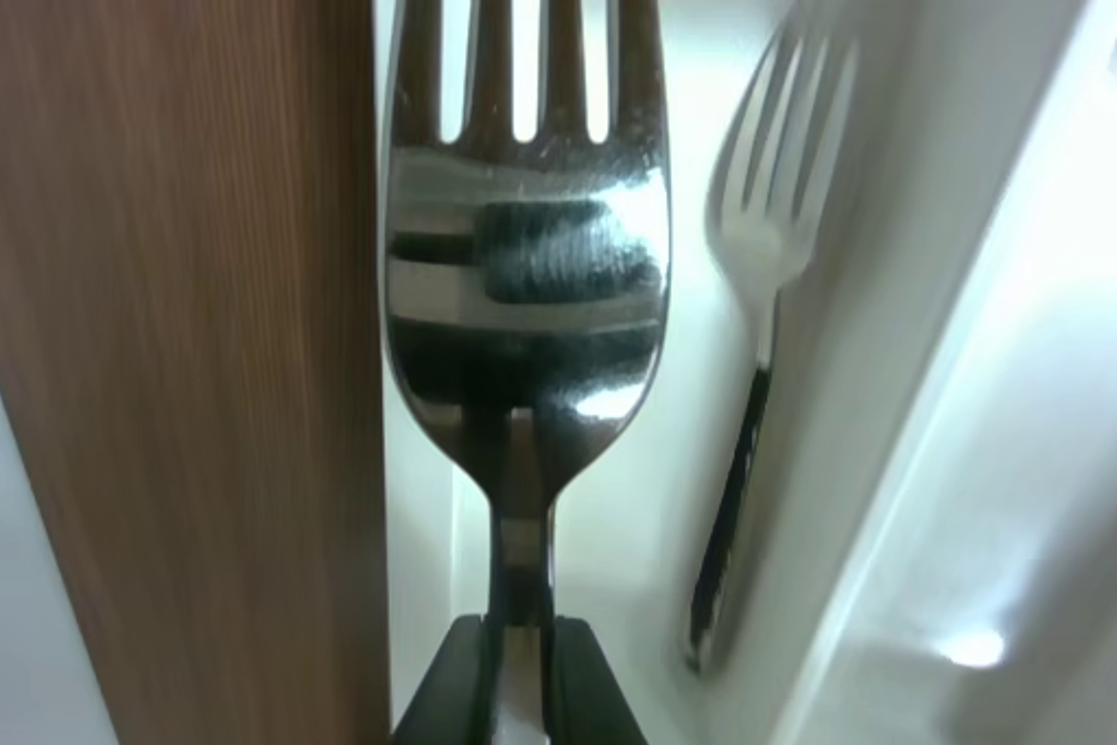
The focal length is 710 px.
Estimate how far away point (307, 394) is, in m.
0.248
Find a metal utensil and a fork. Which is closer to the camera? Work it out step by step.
Metal utensil: at (527, 221), depth ≈ 7.4 cm
Fork: at (785, 149), depth ≈ 16.6 cm
Compare the depths: 7.4 < 16.6
Closer: metal utensil
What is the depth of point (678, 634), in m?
0.245
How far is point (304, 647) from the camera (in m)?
0.322
